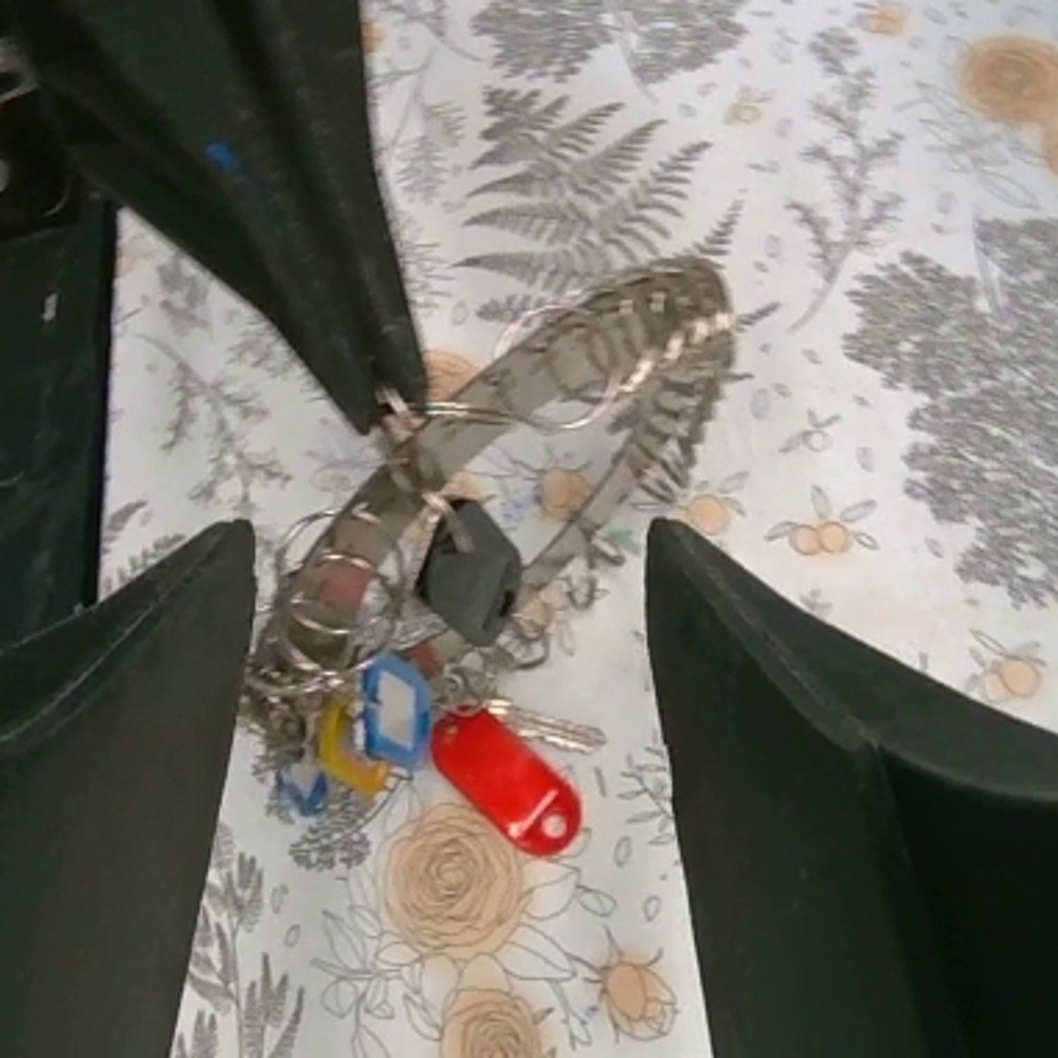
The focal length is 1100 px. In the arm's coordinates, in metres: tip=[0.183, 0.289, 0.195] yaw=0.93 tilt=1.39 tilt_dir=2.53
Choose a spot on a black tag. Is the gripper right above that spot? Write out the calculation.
Black tag: pixel (470, 584)
Going straight down, the gripper lands at: (556, 778)
Offset right in the image ≈ -0.006 m
Offset up in the image ≈ 0.014 m
Image right, in the arm's axes = (cos(yaw), sin(yaw)) = (cos(0.93), sin(0.93)) = (0.598, 0.802)
Image up, in the arm's axes = (-sin(yaw), cos(yaw)) = (-0.802, 0.598)
Move = offset right * image right + offset up * image up = -0.006 * (0.598, 0.802) + 0.014 * (-0.802, 0.598) = (-0.015, 0.004) m
Target = tip + move = (0.183, 0.289) + (-0.015, 0.004) = (0.168, 0.293) m
Length of the move = sqrt((-0.015)^2 + 0.004^2) = 0.016 m
Lined up (within 0.02 m)? 0.016 < 0.02, so yes
